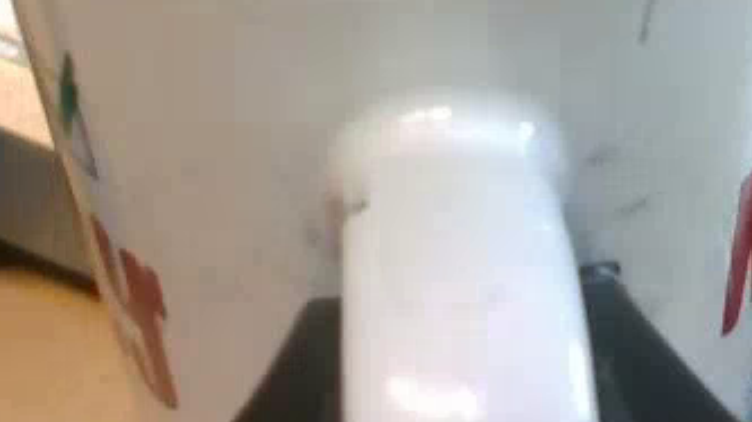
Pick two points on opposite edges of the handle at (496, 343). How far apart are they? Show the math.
True span ≈ 1.6 cm
Edges: (341, 349), (589, 341)
Apparent span = √((589 − 341)² + (349 − 341)²) = 248 px
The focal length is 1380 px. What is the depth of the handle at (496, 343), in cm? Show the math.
Depth = focal length × true span / apparent span = 1380 × 1.6 / 248 = 8.9 cm
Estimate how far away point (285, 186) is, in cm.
11.4
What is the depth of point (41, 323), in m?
0.265
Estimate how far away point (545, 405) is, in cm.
8.6
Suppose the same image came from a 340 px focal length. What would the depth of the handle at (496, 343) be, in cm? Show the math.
Depth = focal length × true span / apparent span = 340 × 1.6 / 248 = 2.2 cm
